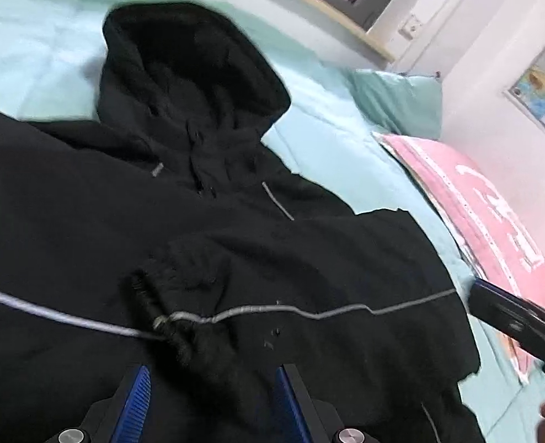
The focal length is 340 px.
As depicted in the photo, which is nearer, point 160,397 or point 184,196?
point 160,397

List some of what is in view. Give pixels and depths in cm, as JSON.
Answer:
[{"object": "green pillow", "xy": [399, 98], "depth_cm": 94.7}, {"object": "pink pillow", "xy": [492, 214], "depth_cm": 77.1}, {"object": "black hooded jacket", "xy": [68, 214], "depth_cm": 20.8}]

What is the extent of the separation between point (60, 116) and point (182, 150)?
0.135 metres

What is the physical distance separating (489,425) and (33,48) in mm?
856

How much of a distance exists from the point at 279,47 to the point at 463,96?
69.0 cm

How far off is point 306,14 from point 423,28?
18.48 inches

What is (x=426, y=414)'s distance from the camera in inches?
11.70

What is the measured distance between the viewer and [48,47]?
365mm

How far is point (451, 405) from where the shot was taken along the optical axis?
0.324 metres

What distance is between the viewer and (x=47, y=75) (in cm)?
32.9

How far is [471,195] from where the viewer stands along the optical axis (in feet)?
2.635

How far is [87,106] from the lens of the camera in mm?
326

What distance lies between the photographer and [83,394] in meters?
0.141

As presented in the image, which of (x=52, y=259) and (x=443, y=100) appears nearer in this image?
(x=52, y=259)

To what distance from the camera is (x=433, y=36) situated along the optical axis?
1.011m

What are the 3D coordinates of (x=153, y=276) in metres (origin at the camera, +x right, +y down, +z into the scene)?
(-0.072, 0.032, 0.197)

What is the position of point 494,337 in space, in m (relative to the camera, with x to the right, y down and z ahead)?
(0.486, 0.215, 0.587)

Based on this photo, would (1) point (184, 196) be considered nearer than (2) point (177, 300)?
No
